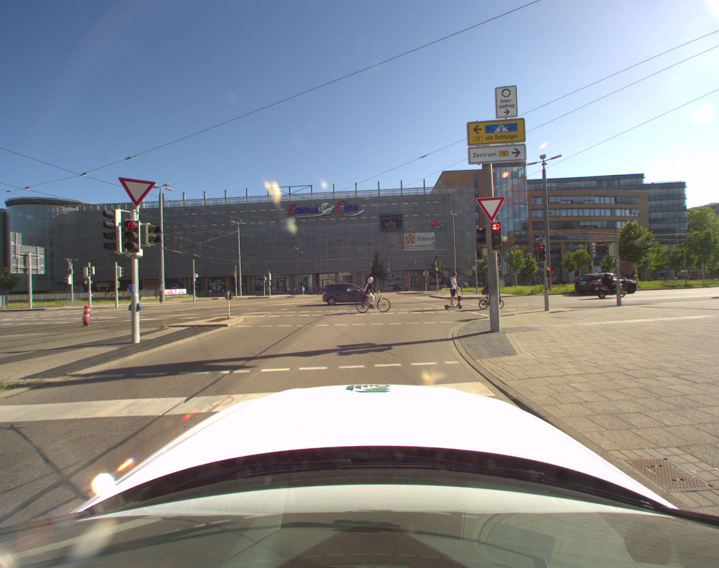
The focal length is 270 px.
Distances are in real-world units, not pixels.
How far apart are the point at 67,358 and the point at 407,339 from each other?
7607mm

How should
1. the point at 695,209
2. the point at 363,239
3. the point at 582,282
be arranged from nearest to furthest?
the point at 582,282 < the point at 363,239 < the point at 695,209

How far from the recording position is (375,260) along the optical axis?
5455 centimetres

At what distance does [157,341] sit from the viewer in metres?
7.15

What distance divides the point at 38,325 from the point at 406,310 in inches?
657

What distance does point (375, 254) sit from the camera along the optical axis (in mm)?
62655

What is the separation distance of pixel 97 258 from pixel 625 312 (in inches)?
3729

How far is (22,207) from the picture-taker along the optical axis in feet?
218

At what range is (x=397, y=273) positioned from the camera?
6297 centimetres

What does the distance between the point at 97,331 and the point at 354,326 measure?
8939 millimetres

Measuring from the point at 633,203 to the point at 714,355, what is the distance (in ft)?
304

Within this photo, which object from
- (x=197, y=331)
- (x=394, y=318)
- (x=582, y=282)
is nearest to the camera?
(x=197, y=331)

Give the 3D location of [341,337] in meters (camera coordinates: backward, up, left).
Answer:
(-7.69, -1.55, 0.65)

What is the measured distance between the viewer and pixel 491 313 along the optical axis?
12.6 metres

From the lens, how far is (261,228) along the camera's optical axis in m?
64.0

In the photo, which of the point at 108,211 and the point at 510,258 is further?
the point at 510,258

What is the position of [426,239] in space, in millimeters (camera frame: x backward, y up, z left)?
(-61915, 9755, -14239)

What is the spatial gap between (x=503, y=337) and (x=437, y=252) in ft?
188

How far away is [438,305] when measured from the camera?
1663 cm

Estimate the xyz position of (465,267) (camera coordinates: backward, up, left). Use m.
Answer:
(-63.58, 3.45, -23.76)

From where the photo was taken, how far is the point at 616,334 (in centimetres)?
650

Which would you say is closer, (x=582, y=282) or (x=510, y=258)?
(x=582, y=282)
